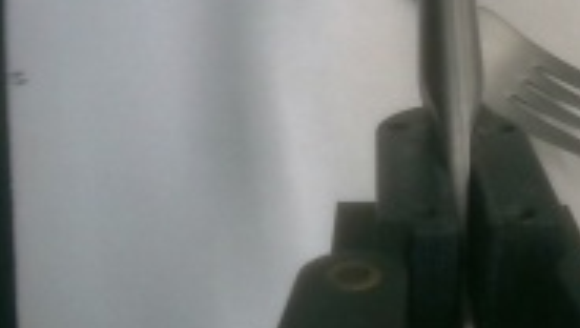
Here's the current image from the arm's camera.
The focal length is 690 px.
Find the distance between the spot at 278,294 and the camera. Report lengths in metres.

0.145 metres

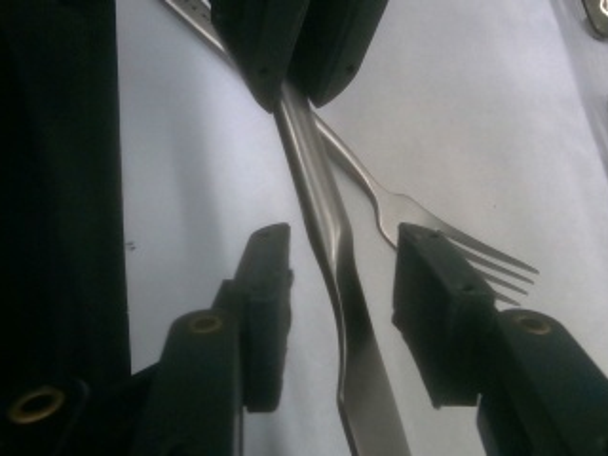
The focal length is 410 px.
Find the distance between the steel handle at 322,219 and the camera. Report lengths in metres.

0.092 metres

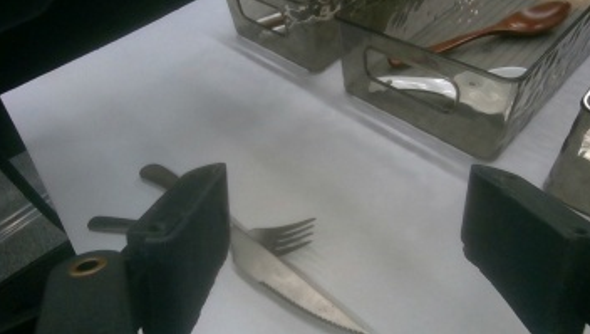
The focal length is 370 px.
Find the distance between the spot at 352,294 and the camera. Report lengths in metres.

0.221 metres

